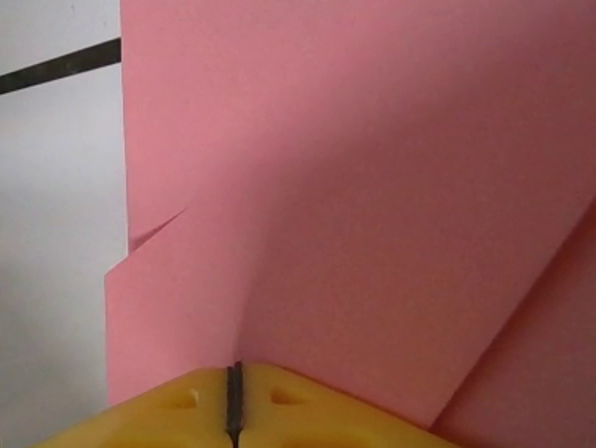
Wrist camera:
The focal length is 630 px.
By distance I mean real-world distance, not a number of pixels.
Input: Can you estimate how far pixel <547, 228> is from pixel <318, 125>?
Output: Approx. 28mm.
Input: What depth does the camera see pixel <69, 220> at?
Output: Approx. 121mm.
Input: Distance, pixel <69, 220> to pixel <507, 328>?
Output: Approx. 85mm.
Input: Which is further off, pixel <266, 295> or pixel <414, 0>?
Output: Pixel <266, 295>.
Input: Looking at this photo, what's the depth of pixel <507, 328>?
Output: Approx. 69mm.
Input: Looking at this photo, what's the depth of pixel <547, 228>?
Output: Approx. 64mm.
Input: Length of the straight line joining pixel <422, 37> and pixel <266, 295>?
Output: Approx. 41mm.
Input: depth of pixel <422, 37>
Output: Approx. 66mm.
